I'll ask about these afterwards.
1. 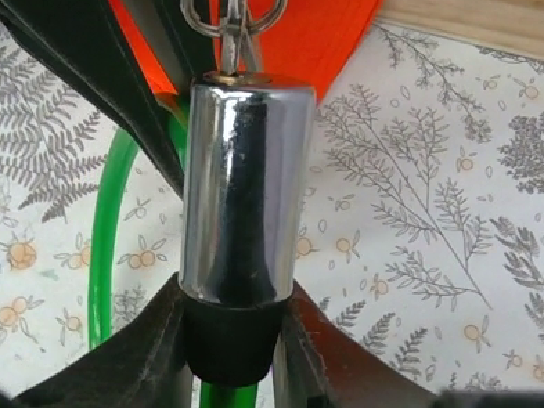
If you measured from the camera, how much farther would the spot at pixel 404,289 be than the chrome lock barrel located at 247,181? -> Approx. 0.258m
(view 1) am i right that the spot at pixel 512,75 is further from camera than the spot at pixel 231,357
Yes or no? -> Yes
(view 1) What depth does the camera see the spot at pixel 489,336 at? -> Approx. 0.346m
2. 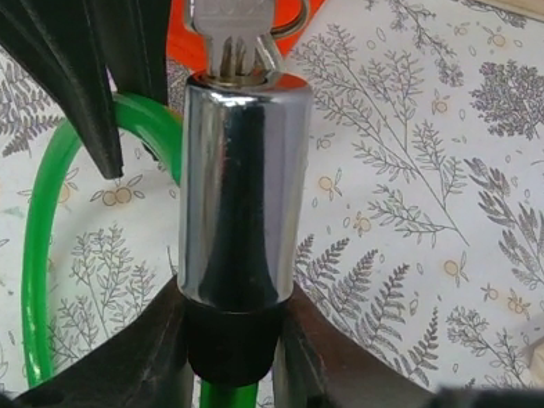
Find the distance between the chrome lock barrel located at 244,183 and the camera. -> Approx. 0.094m
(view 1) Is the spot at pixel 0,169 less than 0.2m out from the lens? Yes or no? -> No
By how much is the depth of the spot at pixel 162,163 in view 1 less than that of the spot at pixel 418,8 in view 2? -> 0.251m
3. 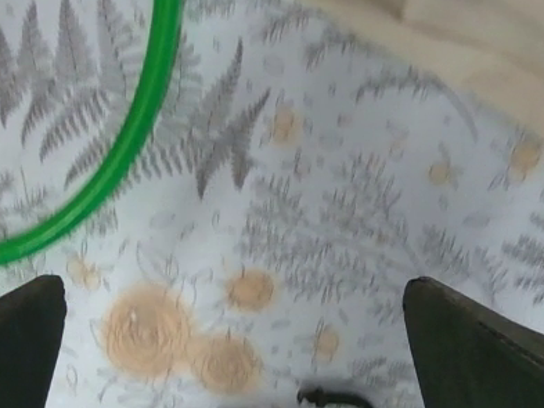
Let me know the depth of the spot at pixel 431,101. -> Approx. 0.293m
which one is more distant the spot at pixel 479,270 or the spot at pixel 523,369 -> The spot at pixel 479,270
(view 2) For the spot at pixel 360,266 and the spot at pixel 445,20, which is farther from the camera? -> The spot at pixel 445,20
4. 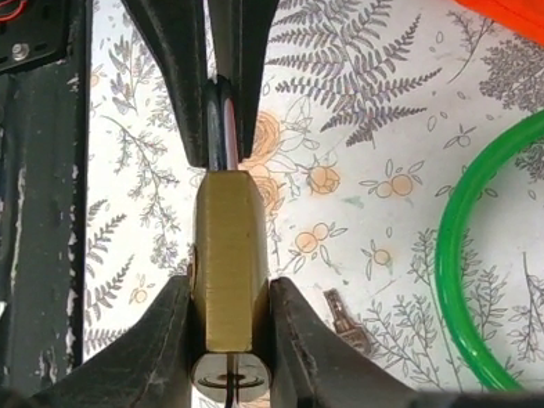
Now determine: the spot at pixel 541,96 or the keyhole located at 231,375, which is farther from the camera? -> The spot at pixel 541,96
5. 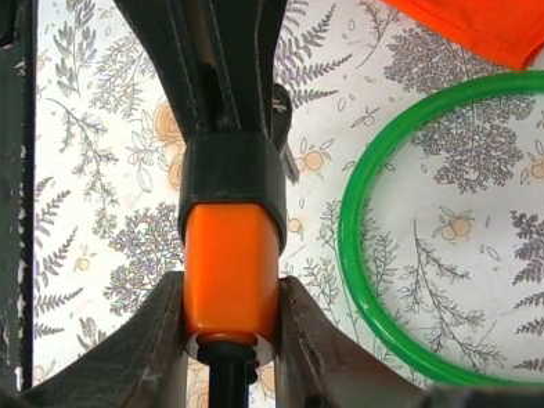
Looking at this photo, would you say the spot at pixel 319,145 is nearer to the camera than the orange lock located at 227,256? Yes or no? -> No
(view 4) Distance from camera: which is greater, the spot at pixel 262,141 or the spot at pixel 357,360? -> The spot at pixel 262,141
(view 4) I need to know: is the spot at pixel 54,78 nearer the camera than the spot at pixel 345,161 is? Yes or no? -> No
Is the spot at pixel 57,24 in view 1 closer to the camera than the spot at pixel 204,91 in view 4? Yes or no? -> Yes
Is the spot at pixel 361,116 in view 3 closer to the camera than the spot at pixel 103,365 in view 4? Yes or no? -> No
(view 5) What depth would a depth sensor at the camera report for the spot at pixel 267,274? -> Approx. 0.118m
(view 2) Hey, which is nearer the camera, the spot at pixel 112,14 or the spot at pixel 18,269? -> The spot at pixel 112,14
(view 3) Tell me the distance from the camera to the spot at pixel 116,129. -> Approx. 0.290m
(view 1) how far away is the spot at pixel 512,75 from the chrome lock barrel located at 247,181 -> Approx. 0.366m
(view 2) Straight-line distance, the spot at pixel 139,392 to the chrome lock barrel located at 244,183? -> Approx. 0.035m
